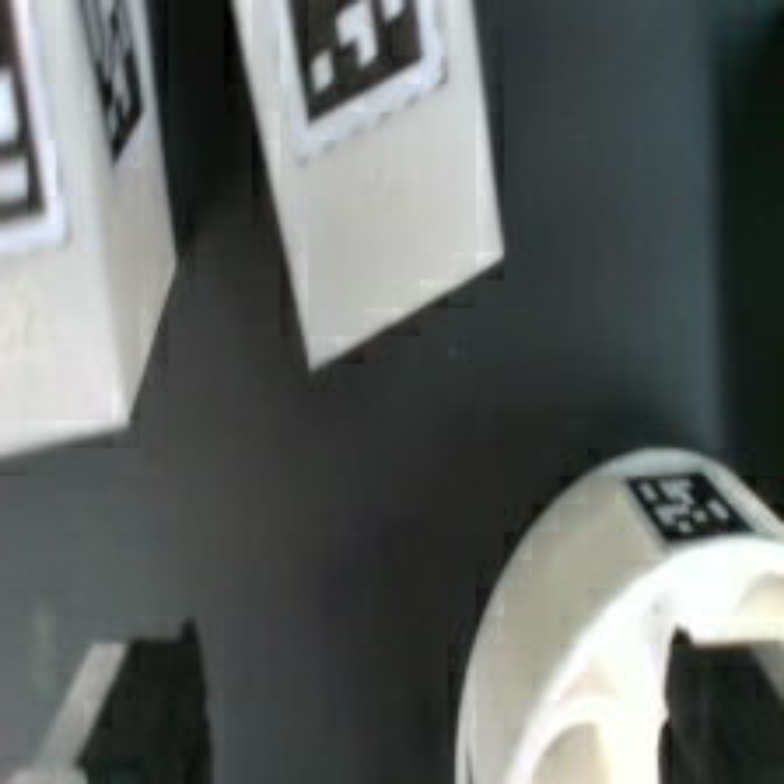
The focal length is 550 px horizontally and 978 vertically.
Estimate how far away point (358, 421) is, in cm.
13.5
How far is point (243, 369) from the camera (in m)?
0.131
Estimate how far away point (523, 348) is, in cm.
13.4
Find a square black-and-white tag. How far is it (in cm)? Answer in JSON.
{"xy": [348, 68], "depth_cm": 8.9}
